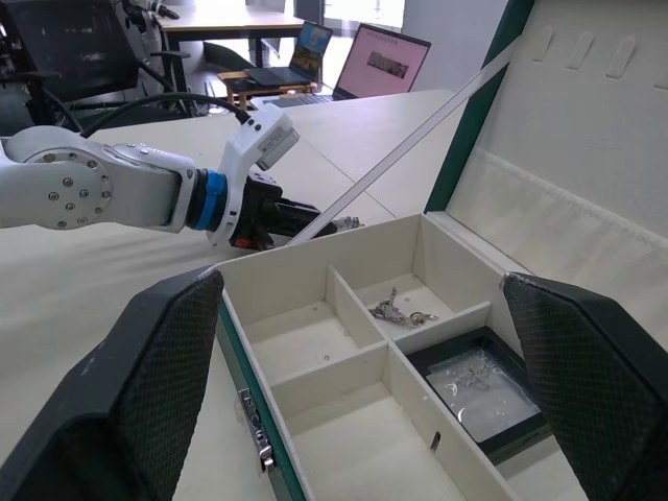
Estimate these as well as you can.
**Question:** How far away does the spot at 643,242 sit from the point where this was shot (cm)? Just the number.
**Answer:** 20.6

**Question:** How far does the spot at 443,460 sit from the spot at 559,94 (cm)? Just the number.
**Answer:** 21.8

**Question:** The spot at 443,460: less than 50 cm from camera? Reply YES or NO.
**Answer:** YES.

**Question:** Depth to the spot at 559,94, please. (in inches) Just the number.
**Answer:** 9.4

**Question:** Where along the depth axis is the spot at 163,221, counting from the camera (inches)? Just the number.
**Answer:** 12.6

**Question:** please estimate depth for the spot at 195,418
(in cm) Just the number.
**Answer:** 8.1

